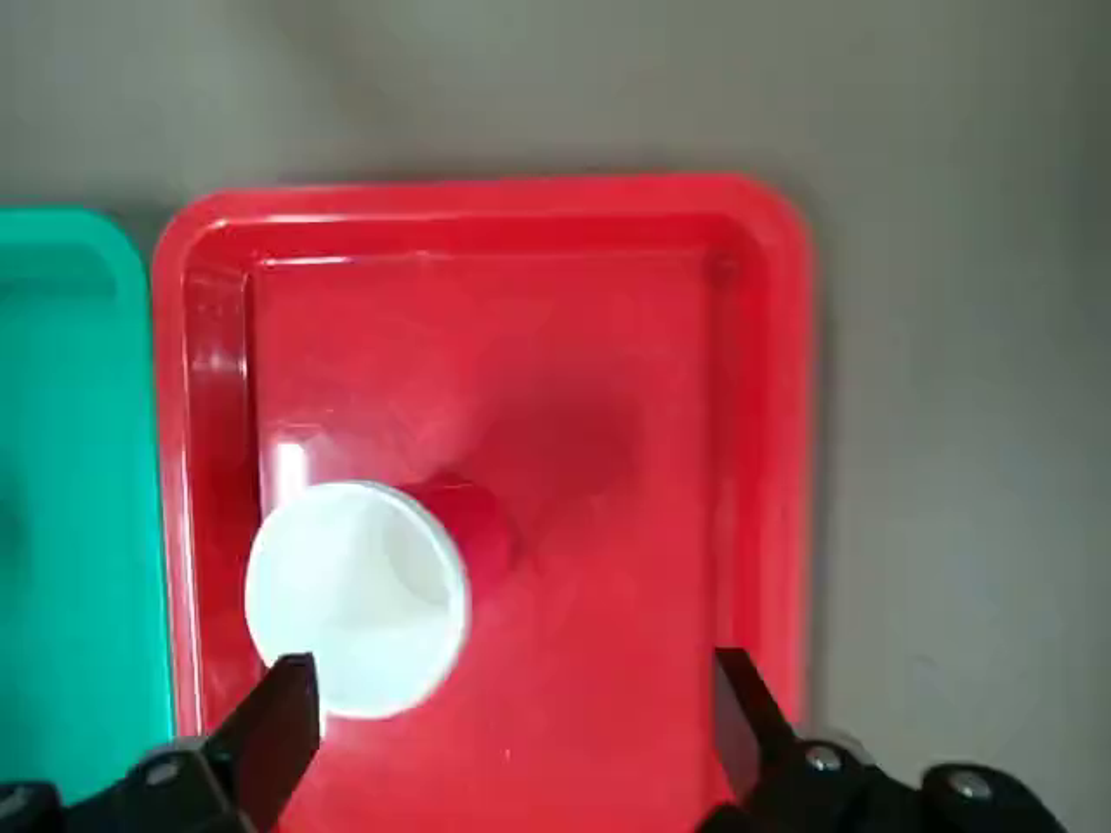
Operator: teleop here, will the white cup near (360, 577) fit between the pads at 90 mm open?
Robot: Yes
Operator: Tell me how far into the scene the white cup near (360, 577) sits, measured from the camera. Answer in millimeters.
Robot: 198 mm
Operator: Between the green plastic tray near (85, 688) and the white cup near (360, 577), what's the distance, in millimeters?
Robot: 235 mm
